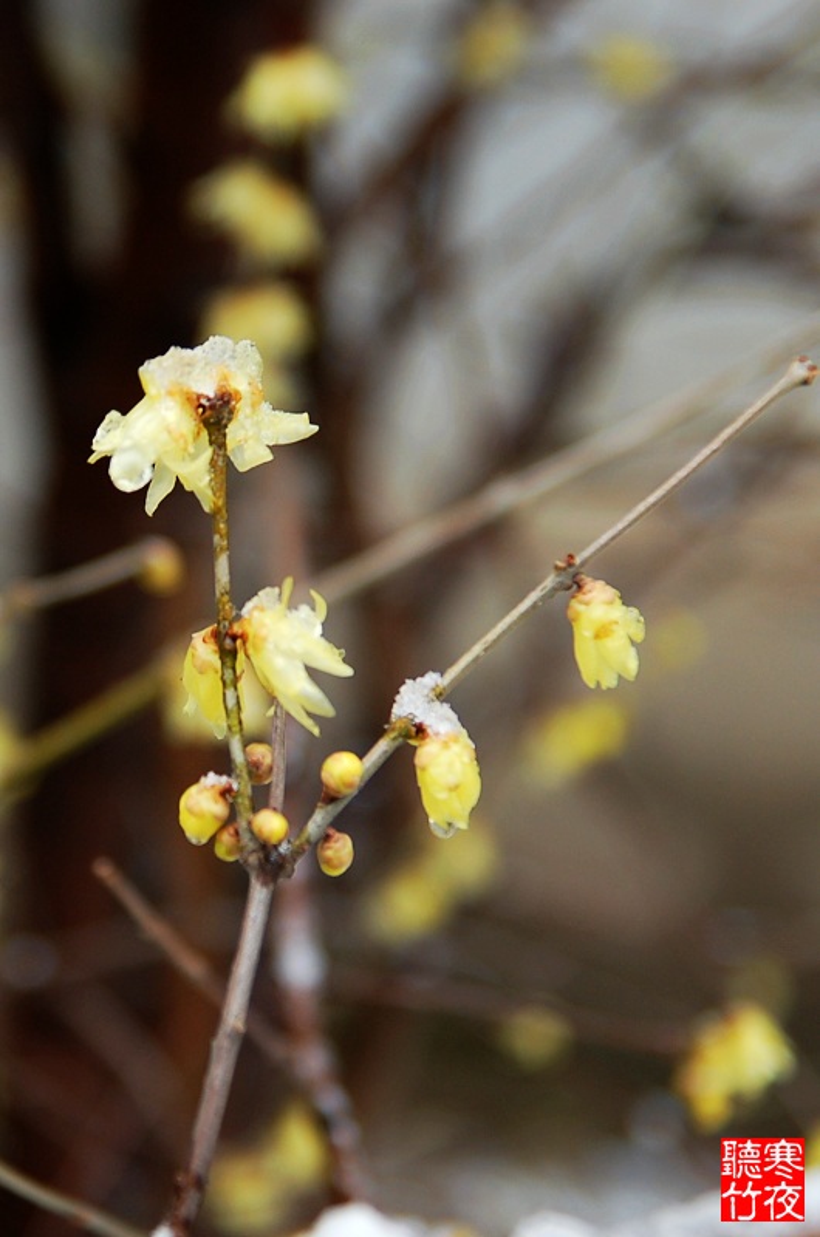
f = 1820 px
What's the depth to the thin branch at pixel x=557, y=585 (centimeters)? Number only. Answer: 24.1
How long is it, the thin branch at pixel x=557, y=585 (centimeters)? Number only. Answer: 9.0
